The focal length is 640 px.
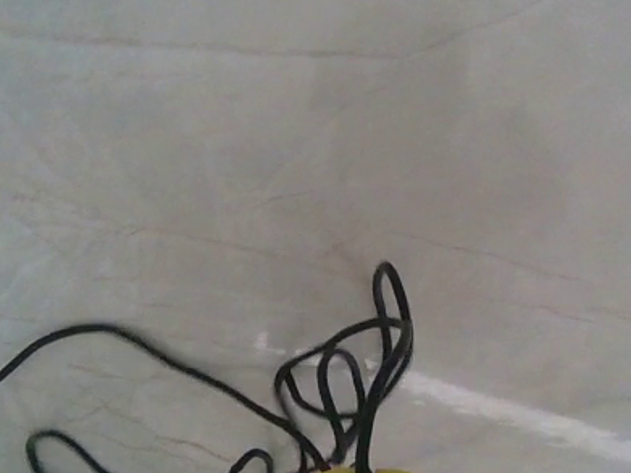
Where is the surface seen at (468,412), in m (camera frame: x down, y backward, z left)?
(0.039, -0.135, -0.034)

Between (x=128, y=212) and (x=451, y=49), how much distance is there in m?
0.072

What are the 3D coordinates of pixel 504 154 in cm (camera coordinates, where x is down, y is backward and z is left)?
(-1.6, -12.3, -3.7)

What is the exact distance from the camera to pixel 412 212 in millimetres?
127

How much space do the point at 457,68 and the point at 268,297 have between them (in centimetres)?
6.0

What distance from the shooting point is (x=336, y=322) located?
0.134 meters

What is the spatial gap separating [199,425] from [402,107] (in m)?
0.082

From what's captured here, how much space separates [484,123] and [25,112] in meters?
0.091

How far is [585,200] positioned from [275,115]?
64 mm

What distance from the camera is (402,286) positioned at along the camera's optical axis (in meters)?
0.131

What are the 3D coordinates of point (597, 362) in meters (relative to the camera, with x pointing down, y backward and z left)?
(0.027, -0.130, -0.060)

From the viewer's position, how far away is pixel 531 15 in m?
0.117

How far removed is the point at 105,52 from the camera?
12.7 centimetres

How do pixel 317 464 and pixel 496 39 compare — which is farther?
pixel 317 464

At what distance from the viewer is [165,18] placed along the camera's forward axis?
12.4 cm

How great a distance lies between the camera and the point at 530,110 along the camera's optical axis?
120mm

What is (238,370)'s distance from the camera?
0.139m

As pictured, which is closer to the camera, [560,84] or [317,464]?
[560,84]

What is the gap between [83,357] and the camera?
0.466 ft

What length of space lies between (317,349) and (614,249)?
0.213 ft
